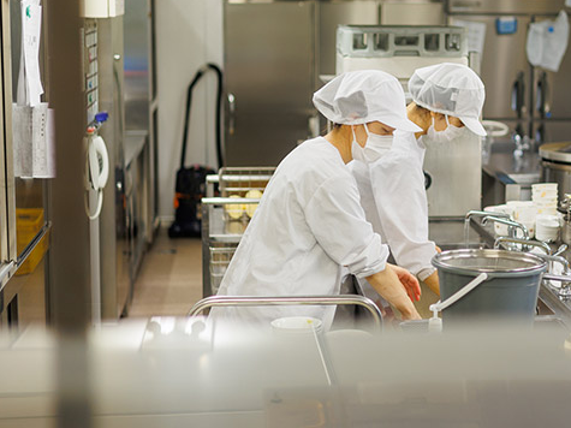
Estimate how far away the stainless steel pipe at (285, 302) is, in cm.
179.1
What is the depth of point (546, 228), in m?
3.201
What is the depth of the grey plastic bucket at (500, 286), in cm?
154.3
